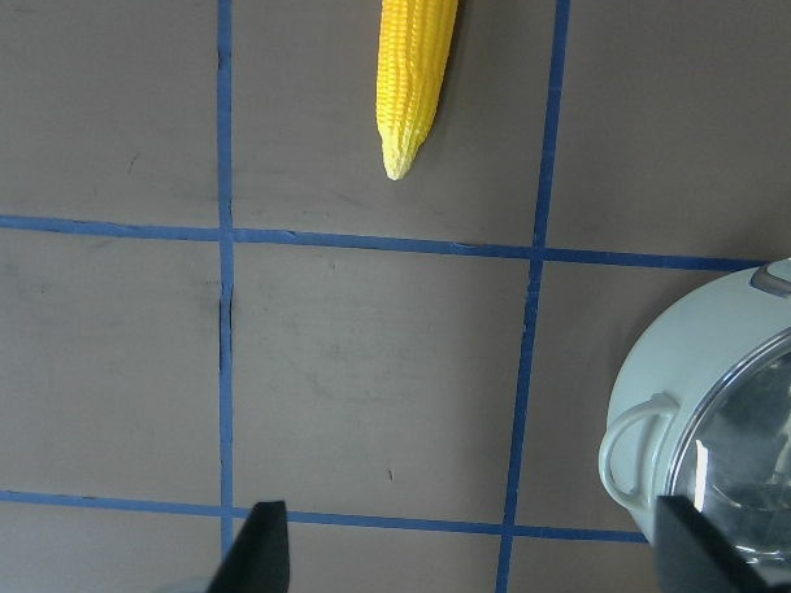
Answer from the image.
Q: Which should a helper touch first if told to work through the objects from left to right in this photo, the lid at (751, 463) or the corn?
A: the corn
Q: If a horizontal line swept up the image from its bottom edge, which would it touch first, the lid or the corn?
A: the lid
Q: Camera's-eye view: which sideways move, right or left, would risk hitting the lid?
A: right
